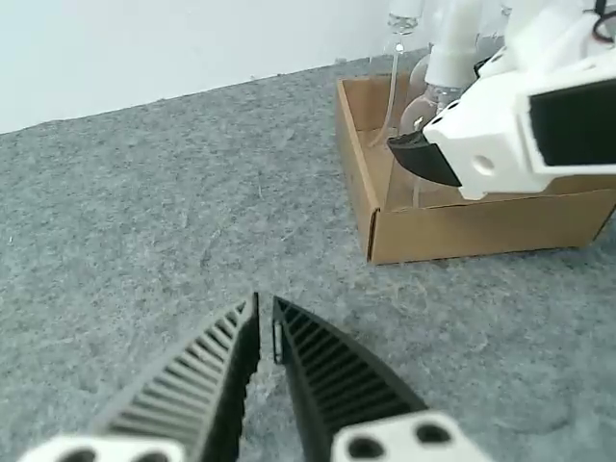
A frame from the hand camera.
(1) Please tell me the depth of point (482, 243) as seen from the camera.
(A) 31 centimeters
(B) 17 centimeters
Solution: A
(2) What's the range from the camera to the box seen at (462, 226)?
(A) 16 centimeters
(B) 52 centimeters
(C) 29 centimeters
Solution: C
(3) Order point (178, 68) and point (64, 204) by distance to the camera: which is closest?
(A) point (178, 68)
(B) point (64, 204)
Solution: B
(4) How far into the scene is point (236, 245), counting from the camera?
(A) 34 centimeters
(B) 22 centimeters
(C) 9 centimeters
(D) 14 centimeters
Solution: A
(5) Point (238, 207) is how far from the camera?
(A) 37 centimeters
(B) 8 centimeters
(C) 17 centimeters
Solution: A
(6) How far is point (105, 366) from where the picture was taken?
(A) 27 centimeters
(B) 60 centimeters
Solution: A
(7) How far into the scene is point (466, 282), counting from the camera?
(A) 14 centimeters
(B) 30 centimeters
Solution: B
